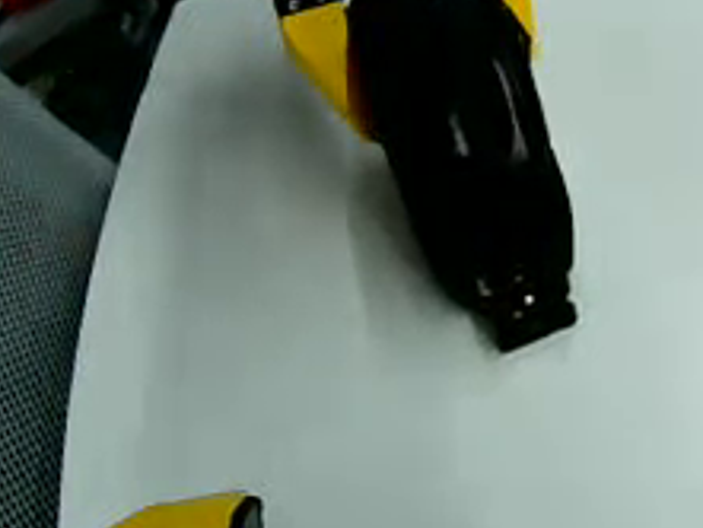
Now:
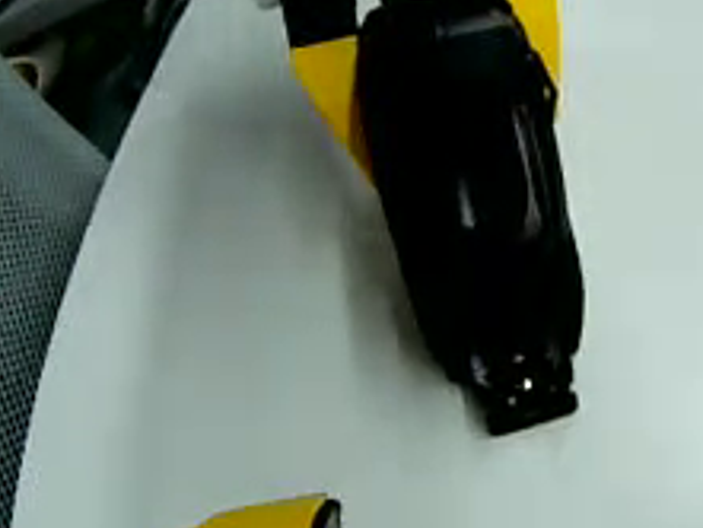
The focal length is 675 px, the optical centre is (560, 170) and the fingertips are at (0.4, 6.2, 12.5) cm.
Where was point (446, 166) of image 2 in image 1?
[439, 101]
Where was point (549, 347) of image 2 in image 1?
[545, 264]
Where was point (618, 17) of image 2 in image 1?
out of view
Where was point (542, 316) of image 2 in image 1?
[537, 238]
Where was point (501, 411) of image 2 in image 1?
[508, 326]
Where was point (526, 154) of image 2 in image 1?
[509, 93]
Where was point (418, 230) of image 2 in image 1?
[416, 168]
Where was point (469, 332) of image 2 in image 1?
[471, 254]
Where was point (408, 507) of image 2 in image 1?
[424, 436]
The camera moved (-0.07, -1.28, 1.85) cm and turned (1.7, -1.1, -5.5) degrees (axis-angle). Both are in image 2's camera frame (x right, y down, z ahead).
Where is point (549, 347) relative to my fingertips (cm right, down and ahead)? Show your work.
In image 1: (545, 264)
Lens distortion: small
With the camera's turn undone = (545, 264) rotated by (-1.7, 1.1, 5.5) degrees = (548, 283)
Parallax in y = 283 - 347 = -64 px
Pixels from centre = 283 - 170 = 113 px
Depth = (focal length * move down - pixels from centre * move ahead) / parallax = (675 * (-1.28) - 113 * 1.85) / (-64) = (-864 - 209.05) / (-64) = -1073.05 / (-64) = 16.8 cm
Right of the camera = (x - centre x) * depth / focal length = (549 - 560) * 16.8 / 675 = -0.3 cm
Down from the camera = (y - centre y) * depth / focal length = (347 - 170) * 16.8 / 675 = 4.4 cm
Offset = (right, down, depth) - fingertips = (-0.3, 4.4, 16.8) - (0.4, 6.2, 12.5) = (-0.7, -1.8, 4.3) cm
If I closed now, would that point be between the fingertips? no
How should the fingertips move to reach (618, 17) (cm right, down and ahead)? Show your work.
In image 1: out of view, so can't triangulate
Estimated depth ≈ 32.0 cm
Right of the camera ≈ 2.8 cm
Down from the camera ≈ -7.4 cm
Offset = (right, down, depth) - fingertips = (2.8, -7.4, 32.0) - (0.4, 6.2, 12.5) = (2.4, -13.6, 19.5) cm
If I closed now, would that point be between the fingertips? no
